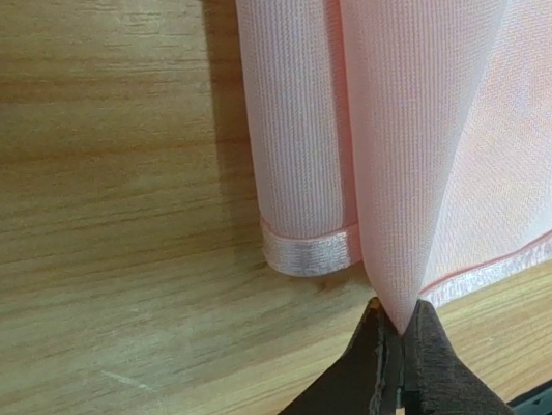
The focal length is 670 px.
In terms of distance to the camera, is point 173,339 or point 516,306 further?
point 516,306

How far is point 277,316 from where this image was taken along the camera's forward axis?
0.14 m

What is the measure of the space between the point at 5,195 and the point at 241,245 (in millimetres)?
42

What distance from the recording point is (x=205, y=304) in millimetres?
133

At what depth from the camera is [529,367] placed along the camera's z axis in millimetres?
222

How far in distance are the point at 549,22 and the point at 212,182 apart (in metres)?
0.08

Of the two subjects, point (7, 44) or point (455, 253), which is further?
point (455, 253)

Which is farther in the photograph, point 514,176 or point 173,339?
point 514,176

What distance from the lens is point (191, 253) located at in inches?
4.93

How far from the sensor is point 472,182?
150mm

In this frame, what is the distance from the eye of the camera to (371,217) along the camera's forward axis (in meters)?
0.13

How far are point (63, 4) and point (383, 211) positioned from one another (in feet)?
0.21

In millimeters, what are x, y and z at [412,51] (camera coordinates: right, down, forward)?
(23, -26, 112)

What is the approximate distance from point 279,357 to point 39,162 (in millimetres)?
71

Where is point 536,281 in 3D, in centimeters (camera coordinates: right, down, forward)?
(8.0, 2.3, 19.5)

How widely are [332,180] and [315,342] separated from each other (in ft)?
0.16

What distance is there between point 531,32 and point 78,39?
0.09 m

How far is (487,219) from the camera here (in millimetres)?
158

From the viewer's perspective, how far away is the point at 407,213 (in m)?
0.13

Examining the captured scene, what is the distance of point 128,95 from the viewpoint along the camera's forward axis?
0.344 ft

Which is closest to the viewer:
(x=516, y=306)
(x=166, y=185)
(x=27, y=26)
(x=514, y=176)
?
(x=27, y=26)

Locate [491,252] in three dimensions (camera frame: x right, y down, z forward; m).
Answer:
(0.055, 0.011, 0.165)

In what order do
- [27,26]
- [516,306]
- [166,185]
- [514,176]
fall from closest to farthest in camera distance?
1. [27,26]
2. [166,185]
3. [514,176]
4. [516,306]
